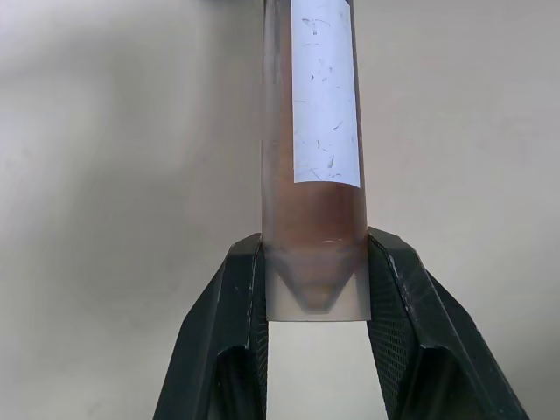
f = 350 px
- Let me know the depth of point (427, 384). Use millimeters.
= 60
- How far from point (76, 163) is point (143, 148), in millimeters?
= 31
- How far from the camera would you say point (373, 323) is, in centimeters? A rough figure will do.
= 8
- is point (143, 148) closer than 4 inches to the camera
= No
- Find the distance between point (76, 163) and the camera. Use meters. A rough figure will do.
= 0.15
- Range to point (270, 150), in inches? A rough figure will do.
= 3
